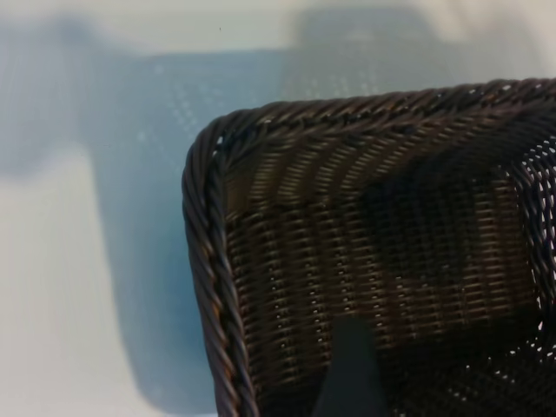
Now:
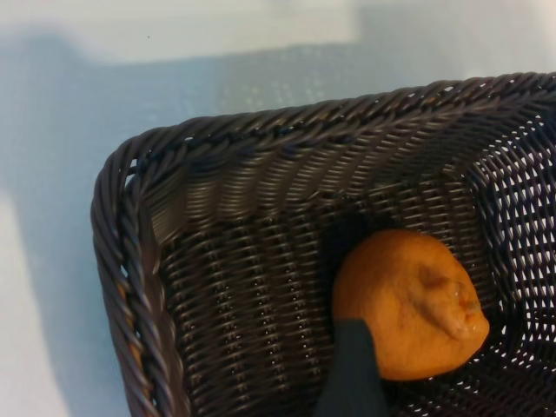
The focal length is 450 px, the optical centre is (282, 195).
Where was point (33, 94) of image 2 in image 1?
[118, 77]
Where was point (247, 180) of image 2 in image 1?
[309, 164]
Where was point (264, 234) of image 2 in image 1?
[317, 219]
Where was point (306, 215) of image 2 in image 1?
[357, 203]
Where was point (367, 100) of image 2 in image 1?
[430, 93]
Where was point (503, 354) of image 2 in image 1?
[538, 349]
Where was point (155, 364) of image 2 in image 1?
[232, 321]
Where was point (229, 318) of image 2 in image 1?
[282, 295]
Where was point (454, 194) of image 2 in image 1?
[500, 191]
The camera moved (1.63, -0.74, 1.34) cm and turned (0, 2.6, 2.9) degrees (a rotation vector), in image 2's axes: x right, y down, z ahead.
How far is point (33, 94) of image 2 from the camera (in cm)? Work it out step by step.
Match in image 1: (118, 77)
Lens distortion: small
Without the rotation = (118, 77) rotated by (0, -2.6, -2.9) degrees = (89, 84)
Shift in x = 89 - 33 = 56 px
Pixels from centre = 89 - 282 = -193 px
Depth = (focal length × move right - pixels from centre × move ahead) / shift = (450 × 1.63 - (-193) × 1.34) / 56 = (733.5 - (-258.62)) / 56 = 992.12 / 56 = 17.7 cm
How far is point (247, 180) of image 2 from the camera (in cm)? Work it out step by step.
Match in image 1: (309, 164)
Lens distortion: small
Without the rotation = (309, 164) rotated by (0, -2.6, -2.9) degrees = (287, 163)
Shift in x = 287 - 247 = 40 px
Pixels from centre = 287 - 282 = 5 px
Depth = (focal length × move right - pixels from centre × move ahead) / shift = (450 × 1.63 - 5 × 1.34) / 40 = (733.5 - 6.7) / 40 = 726.8 / 40 = 18.2 cm
